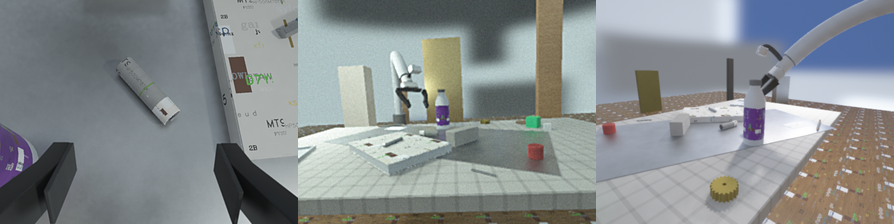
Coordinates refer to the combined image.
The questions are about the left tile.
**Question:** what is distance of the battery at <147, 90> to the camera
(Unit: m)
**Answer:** 0.226 meters

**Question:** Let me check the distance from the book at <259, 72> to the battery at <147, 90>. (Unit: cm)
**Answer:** 10.1 centimeters

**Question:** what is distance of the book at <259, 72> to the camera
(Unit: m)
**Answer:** 0.236 meters

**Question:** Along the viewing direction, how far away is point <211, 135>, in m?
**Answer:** 0.236 meters

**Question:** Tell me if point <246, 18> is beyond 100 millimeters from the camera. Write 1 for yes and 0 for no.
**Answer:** 1

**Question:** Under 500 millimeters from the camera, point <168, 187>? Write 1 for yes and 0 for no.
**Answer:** 1

